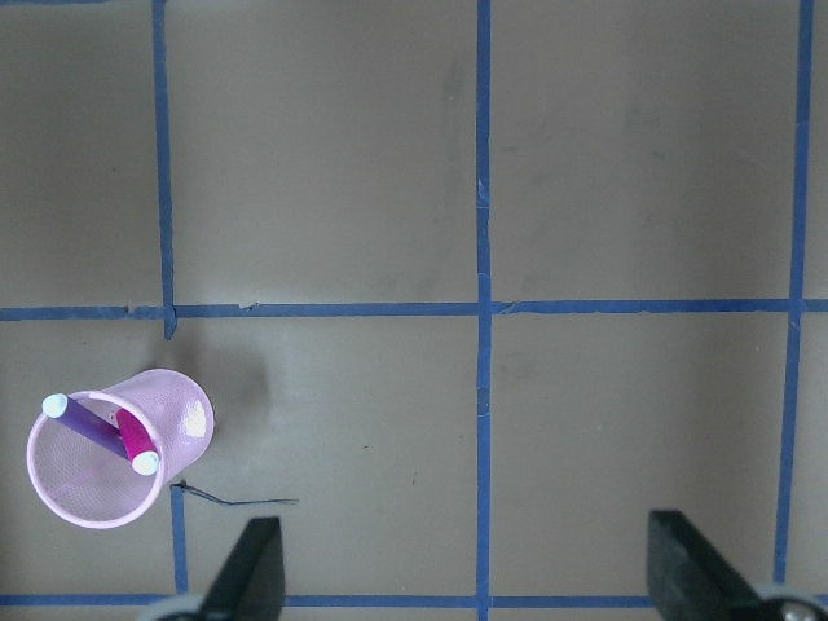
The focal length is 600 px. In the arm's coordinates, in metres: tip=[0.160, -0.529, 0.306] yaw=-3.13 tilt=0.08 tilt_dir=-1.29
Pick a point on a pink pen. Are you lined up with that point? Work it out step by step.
Pink pen: pixel (142, 453)
Spot straight below the gripper: (442, 371)
Error right in the image ≈ -0.191 m
Error up in the image ≈ -0.036 m
Image right, in the arm's axes = (cos(yaw), sin(yaw)) = (cos(-3.13), sin(-3.13)) = (-1.000, -0.012)
Image up, in the arm's axes = (-sin(yaw), cos(yaw)) = (0.012, -1.000)
Move = error right × image right + error up × image up = -0.191 × (-1.000, -0.012) + (-0.036) × (0.012, -1.000) = (0.191, 0.038) m
Target = tip + move = (0.160, -0.529) + (0.191, 0.038) = (0.351, -0.491) m
Distance to move = √(0.191² + 0.038²) = 0.195 m
Lined up (within 0.02 m)? 0.195 ≥ 0.02, so no
